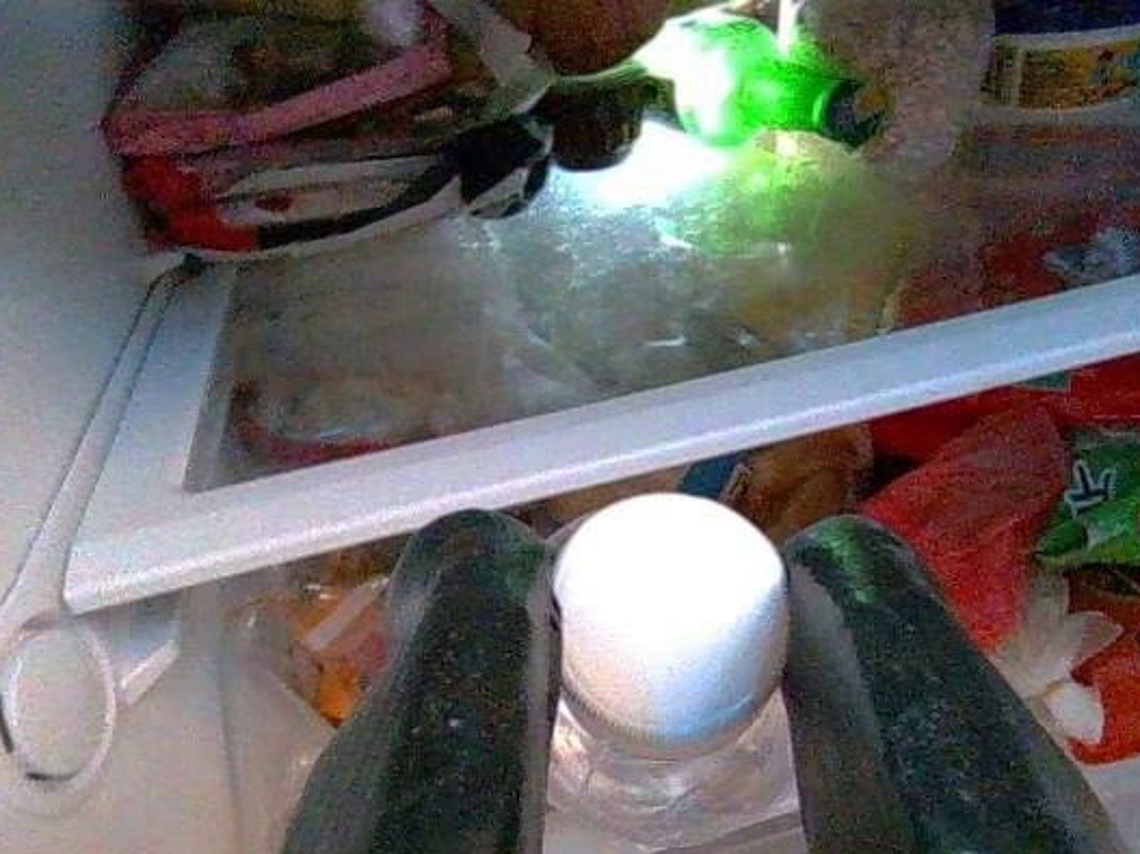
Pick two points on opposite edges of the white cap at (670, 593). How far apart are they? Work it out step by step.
Actual size ~ 2.8 cm
Edge pixels: (660, 493), (687, 756)
Apparent size = sqrt((687 - 660)**2 + (756 - 493)**2) = 264 px
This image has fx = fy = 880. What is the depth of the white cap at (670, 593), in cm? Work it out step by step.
Distance from the camera = focal length * actual size / apparent size = 880 * 2.8 / 264 = 9.3 cm
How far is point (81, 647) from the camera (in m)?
0.184
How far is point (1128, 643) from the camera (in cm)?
36.6
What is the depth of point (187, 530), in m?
0.209
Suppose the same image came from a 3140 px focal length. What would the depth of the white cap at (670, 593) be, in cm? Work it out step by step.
Distance from the camera = focal length * actual size / apparent size = 3140 * 2.8 / 264 = 33.3 cm
